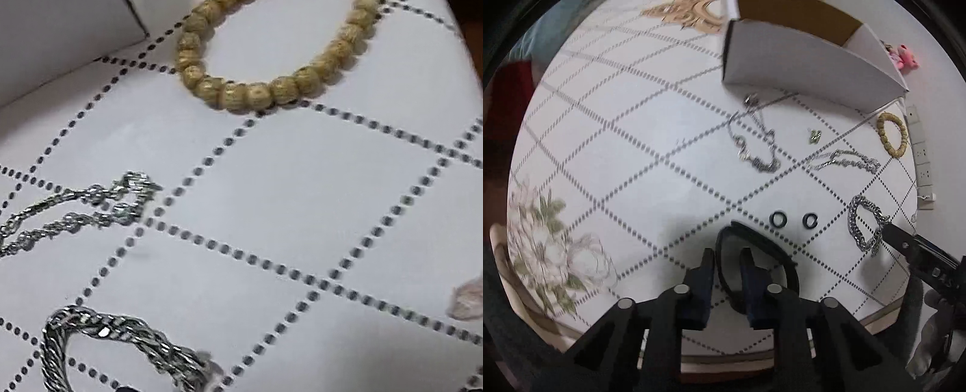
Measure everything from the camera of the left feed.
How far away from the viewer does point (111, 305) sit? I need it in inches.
Looks like 5.5in.
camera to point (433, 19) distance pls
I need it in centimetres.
That's 14.8cm.
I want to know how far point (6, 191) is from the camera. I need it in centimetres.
Depth: 16.2cm.
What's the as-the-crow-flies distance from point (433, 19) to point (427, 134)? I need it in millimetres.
My estimate is 54mm.
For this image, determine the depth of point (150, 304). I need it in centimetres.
Looks like 13.8cm.
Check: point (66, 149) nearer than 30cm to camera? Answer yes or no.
Yes.
